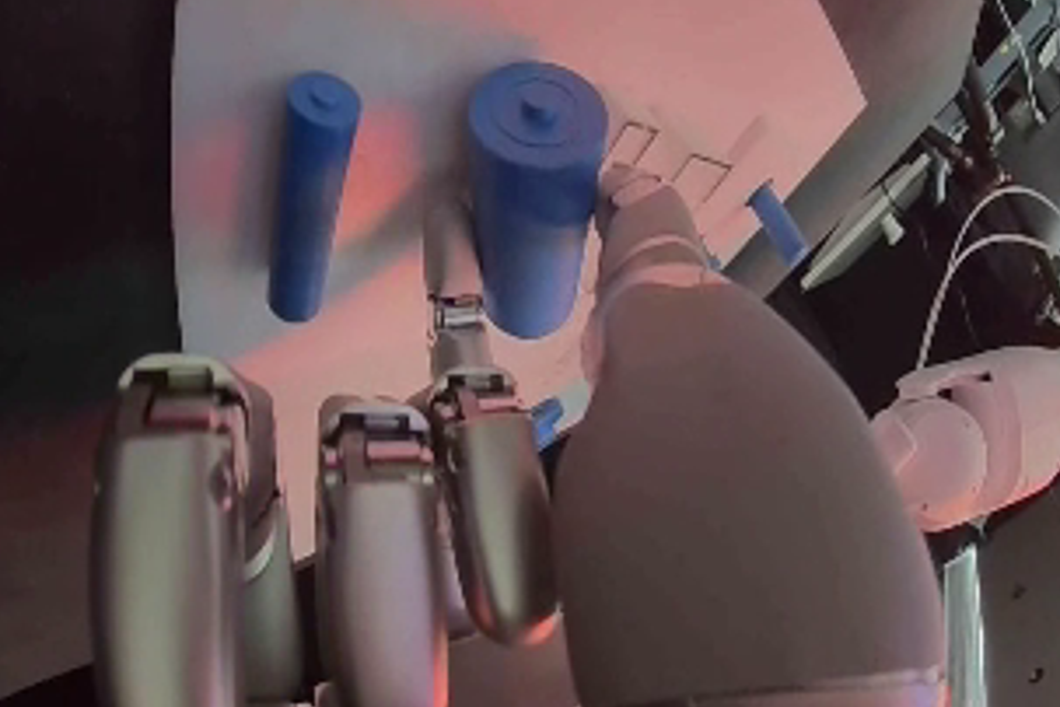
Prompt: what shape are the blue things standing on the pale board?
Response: cylinders with a small knob on top

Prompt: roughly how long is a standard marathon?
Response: about 42 kilometres

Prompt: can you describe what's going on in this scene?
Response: a robotic hand is reaching over a pale surface with its finger and thumb around a wide blue cylinder. a thinner blue cylinder stands to the left, and there are some rectangular outlines drawn on the surface. cables and equipment are visible off to the right, and the scene has a reddish tint.

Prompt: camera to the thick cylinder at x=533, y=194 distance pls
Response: 10.7 cm

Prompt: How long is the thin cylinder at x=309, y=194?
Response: 4.8 cm

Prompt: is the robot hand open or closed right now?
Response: it's partly closed, with the thumb and a finger on either side of a blue object.

